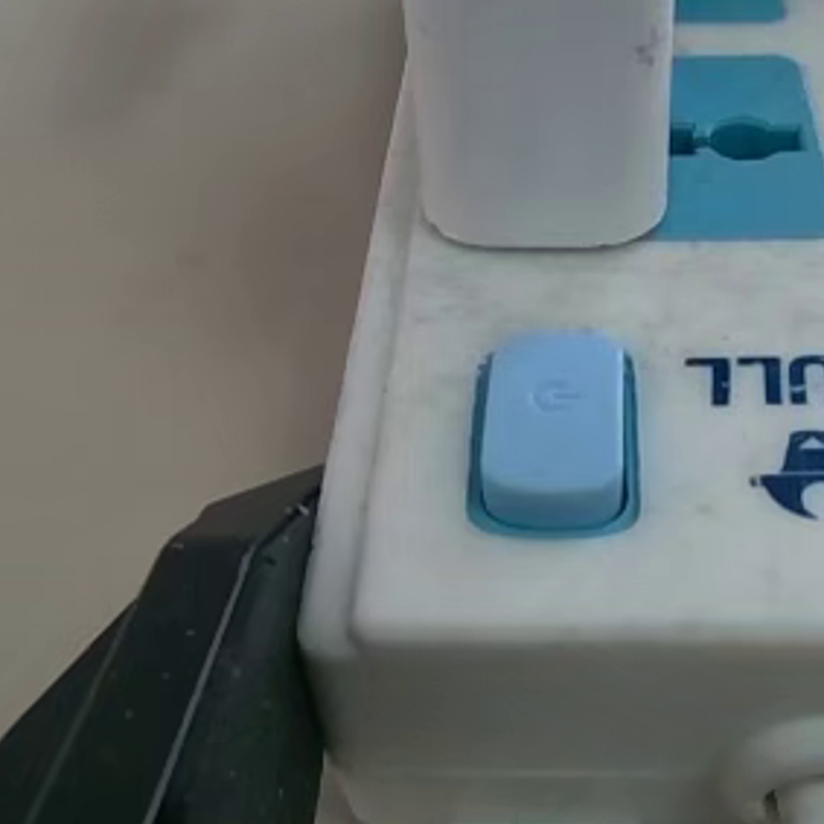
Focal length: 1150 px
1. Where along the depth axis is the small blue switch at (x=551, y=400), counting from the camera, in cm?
9.0 centimeters
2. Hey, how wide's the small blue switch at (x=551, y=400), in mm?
11 millimeters
